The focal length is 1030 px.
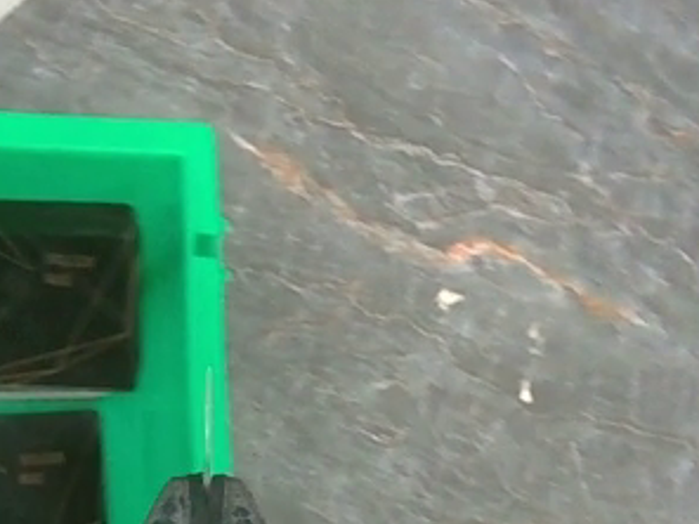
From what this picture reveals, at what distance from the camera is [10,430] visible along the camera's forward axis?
1.023 ft

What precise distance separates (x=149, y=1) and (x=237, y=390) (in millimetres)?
143

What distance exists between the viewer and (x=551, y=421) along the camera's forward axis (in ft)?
1.31

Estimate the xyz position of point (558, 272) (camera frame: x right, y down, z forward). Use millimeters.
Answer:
(80, 5, 416)

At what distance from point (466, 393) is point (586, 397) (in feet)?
0.17

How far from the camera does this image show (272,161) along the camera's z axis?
377 mm

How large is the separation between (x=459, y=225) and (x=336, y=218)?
0.05 m

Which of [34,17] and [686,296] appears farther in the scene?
[686,296]

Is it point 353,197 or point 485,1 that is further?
point 485,1

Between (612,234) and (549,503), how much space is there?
11.3 centimetres

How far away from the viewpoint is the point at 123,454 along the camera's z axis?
0.32m

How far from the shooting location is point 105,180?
0.29 meters

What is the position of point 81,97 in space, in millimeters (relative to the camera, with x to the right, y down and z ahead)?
(-94, -56, 354)

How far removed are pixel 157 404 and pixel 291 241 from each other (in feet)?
0.33

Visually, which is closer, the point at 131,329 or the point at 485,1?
the point at 131,329

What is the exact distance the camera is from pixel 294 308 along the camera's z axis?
368mm

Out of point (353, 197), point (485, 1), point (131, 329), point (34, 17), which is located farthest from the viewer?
point (485, 1)

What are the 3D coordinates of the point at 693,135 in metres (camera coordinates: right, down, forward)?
(0.142, -0.051, 0.460)

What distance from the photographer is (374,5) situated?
410mm

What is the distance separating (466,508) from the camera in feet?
1.24

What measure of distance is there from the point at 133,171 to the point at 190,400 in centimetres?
6.7

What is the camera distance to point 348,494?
360 millimetres

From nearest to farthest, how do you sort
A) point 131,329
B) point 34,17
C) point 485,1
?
point 131,329 → point 34,17 → point 485,1
